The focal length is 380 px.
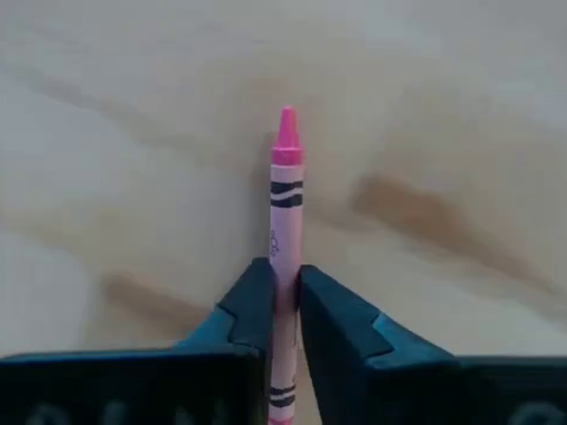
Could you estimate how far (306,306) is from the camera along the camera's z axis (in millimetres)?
92

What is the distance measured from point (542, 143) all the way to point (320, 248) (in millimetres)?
64

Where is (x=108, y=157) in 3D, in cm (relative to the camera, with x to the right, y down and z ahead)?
(-4.4, -1.4, 9.3)

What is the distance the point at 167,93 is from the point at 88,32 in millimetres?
22

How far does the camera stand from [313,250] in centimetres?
10.4

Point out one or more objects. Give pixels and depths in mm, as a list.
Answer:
- pink crayon (285,177): 91 mm

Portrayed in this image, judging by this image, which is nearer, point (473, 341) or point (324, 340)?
point (324, 340)

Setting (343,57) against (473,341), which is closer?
(343,57)

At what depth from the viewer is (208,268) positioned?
0.102 meters

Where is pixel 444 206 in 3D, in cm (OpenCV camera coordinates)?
(4.3, -0.2, 10.5)

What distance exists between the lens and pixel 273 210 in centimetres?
9.4

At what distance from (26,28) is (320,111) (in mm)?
72

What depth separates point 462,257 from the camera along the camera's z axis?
10.9 centimetres

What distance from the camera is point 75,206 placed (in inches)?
3.74

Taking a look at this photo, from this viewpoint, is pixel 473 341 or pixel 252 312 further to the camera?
pixel 473 341

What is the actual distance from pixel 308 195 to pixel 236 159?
0.021 meters

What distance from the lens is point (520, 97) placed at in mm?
100

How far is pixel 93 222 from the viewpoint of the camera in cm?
9.6
